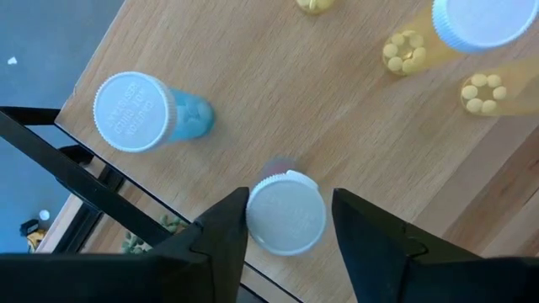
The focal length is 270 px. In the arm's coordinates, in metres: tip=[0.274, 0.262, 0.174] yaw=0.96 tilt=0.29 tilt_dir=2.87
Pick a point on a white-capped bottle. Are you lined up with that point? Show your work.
White-capped bottle: at (286, 213)
Where the gripper would land: (296, 201)
Error right in the picture ≈ -0.003 m
Error up in the picture ≈ 0.001 m
Picture right, in the arm's axes = (cos(yaw), sin(yaw)) = (cos(0.96), sin(0.96)) = (0.574, 0.819)
Picture up, in the arm's axes = (-sin(yaw), cos(yaw)) = (-0.819, 0.574)
Move = error right · picture right + error up · picture up = -0.003 · (0.574, 0.819) + 0.001 · (-0.819, 0.574) = (-0.003, -0.002) m
New position = tip + move = (0.274, 0.262) + (-0.003, -0.002) = (0.271, 0.260) m
Length of the move = √((-0.003)² + (-0.002)²) = 0.004 m
Lined up (within 0.02 m)? 0.004 < 0.02, so yes
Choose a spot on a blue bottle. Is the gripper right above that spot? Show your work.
Blue bottle: at (144, 111)
Where the gripper would land: (296, 201)
Error right in the picture ≈ -0.049 m
Error up in the picture ≈ 0.034 m
Picture right, in the arm's axes = (cos(yaw), sin(yaw)) = (cos(0.96), sin(0.96)) = (0.574, 0.819)
Picture up, in the arm's axes = (-sin(yaw), cos(yaw)) = (-0.819, 0.574)
Move = error right · picture right + error up · picture up = -0.049 · (0.574, 0.819) + 0.034 · (-0.819, 0.574) = (-0.056, -0.021) m
New position = tip + move = (0.274, 0.262) + (-0.056, -0.021) = (0.218, 0.241) m
Length of the move = √((-0.056)² + (-0.021)²) = 0.060 m
Lined up (within 0.02 m)? 0.060 ≥ 0.02, so no
